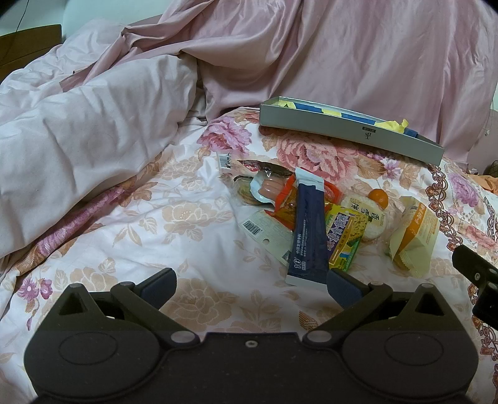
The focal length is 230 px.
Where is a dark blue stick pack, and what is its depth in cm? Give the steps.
Location: (307, 230)
Endpoints: (293, 234), (327, 238)
Size in the image = √((327 - 293)² + (238 - 234)²) = 34 px
Real size ≈ 3.6 cm
Distance = focal length × real size / size in the image = 230 × 3.6 / 34 = 24.4 cm
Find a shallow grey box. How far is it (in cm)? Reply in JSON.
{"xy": [349, 132], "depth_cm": 33.1}
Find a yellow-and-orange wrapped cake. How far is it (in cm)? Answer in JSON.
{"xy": [412, 236], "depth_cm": 21.2}
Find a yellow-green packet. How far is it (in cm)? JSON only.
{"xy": [344, 239], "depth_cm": 24.3}
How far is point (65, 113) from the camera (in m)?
0.184
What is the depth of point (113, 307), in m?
0.076
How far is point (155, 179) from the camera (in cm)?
34.5
